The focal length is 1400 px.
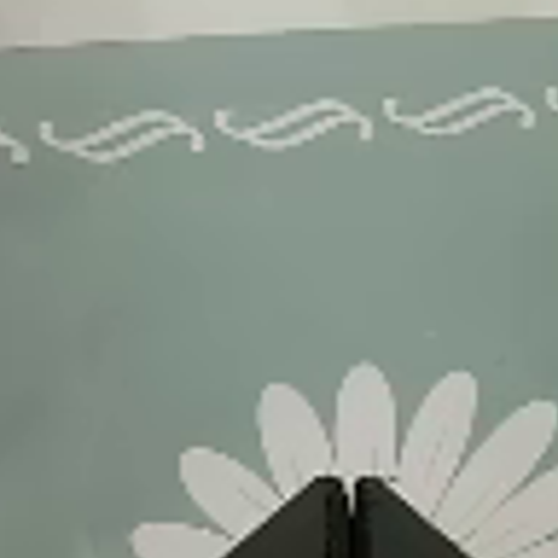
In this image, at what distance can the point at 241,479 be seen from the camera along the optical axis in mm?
308

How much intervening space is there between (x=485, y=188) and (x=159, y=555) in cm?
10.8

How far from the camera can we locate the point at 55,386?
29.6 centimetres

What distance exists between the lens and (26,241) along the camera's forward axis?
28.8 cm

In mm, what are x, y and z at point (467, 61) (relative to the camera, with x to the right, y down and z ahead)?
(40, -46, 295)

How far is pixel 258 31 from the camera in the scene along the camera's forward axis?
286mm

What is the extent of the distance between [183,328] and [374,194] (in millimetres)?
50

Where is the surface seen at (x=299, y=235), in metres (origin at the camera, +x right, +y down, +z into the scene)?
(0.004, -0.009, 0.297)

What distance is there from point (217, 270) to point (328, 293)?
0.081 feet

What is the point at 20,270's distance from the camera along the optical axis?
0.289 metres

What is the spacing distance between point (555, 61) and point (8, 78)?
0.114 metres

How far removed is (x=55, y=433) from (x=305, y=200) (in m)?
0.072

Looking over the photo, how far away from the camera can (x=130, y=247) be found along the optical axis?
0.958ft

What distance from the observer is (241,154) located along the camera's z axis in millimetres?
291

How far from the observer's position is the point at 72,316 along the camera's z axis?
293 mm

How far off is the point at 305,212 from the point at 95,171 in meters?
0.044

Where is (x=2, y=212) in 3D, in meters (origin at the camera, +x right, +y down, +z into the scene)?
(-0.055, -0.013, 0.286)

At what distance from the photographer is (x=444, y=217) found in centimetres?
30.2
